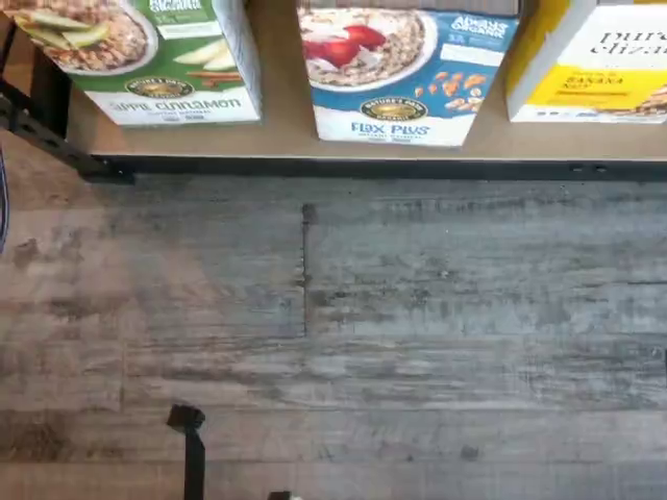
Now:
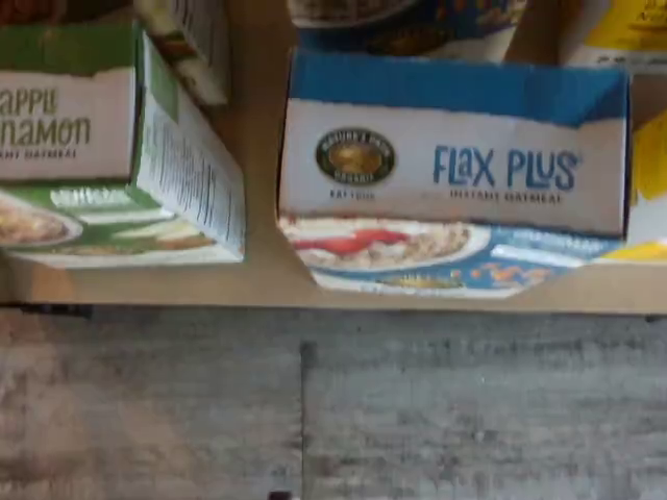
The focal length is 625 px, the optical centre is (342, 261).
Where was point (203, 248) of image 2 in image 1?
[233, 90]
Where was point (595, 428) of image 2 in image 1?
[535, 266]
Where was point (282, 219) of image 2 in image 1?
[301, 7]
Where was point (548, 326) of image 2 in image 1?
[499, 189]
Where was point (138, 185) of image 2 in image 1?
out of view
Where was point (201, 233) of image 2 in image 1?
[235, 65]
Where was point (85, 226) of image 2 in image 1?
[160, 43]
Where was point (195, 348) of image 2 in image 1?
[218, 209]
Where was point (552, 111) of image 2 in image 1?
out of view
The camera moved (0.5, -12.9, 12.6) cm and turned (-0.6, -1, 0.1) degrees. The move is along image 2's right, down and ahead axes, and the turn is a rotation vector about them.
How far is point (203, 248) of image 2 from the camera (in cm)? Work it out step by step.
Same point in image 1: (233, 90)
Lens distortion: small
Without the rotation = (233, 90) rotated by (0.6, 1, -0.1) degrees = (244, 84)
Disparity in y = 84 - 248 = -164 px
Pixels from centre = 84 - 261 = -177 px
Depth = (focal length × move down - pixels from centre × move ahead) / disparity = (625 × (-12.9) - (-177) × 12.6) / (-164) = (-8062.5 - (-2230.2)) / (-164) = -5832.3 / (-164) = 35.6 cm
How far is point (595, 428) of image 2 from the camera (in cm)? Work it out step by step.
Same point in image 1: (535, 266)
Lens distortion: small
Without the rotation = (535, 266) rotated by (0.6, 1, -0.1) degrees = (547, 259)
Disparity in y = 259 - 428 = -169 px
Pixels from centre = 259 - 261 = -2 px
Depth = (focal length × move down - pixels from centre × move ahead) / disparity = (625 × (-12.9) - (-2) × 12.6) / (-169) = (-8062.5 - (-25.2)) / (-169) = -8037.3 / (-169) = 47.6 cm
